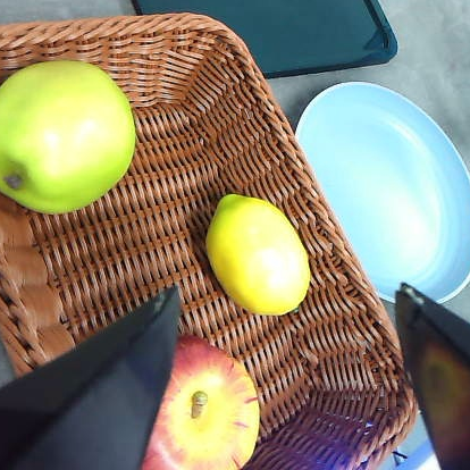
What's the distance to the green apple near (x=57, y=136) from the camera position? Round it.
Its depth is about 25 cm.
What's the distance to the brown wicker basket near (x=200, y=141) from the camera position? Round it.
Its depth is about 37 cm.
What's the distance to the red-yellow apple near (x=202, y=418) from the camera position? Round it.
Its depth is about 23 cm.
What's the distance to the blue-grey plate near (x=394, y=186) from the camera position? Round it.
Its depth is about 47 cm.
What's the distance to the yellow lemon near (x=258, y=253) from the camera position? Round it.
Its depth is about 30 cm.
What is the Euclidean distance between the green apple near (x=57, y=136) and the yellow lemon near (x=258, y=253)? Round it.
It's about 12 cm.
